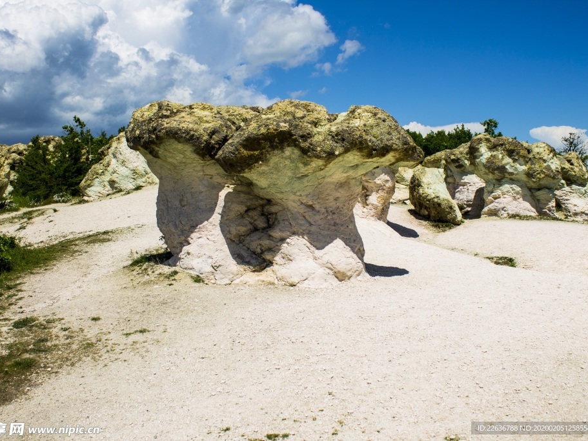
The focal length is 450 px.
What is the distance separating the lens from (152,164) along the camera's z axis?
1036 centimetres

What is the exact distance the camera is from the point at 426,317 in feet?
23.4

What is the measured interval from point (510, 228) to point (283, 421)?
46.8 feet

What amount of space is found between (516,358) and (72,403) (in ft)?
18.2

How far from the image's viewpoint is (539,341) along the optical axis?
6194 millimetres

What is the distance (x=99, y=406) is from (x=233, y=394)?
156cm

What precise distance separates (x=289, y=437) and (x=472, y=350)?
9.26 ft

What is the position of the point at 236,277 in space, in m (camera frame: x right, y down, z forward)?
(-1.23, 1.21, 9.64)

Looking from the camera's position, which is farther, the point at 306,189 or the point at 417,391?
the point at 306,189

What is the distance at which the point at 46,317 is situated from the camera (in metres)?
7.86

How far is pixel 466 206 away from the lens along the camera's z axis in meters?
20.7

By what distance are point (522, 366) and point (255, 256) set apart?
5837 mm

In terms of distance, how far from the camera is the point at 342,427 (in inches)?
186

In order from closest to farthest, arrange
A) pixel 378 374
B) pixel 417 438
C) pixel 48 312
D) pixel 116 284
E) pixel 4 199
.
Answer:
pixel 417 438
pixel 378 374
pixel 48 312
pixel 116 284
pixel 4 199

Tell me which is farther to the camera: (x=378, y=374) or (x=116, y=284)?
(x=116, y=284)

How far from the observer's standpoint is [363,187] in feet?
56.1

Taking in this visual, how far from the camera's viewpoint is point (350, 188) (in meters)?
9.69

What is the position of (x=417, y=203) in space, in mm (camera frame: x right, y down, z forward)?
(5451, -740, 19879)

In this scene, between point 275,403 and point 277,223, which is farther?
point 277,223

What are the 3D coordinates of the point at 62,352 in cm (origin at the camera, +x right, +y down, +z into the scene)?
(-340, 194, 662)

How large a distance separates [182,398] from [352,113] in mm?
5984

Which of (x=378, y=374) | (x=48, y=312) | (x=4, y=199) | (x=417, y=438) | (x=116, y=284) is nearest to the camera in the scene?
(x=417, y=438)

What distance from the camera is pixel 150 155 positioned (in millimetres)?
10021
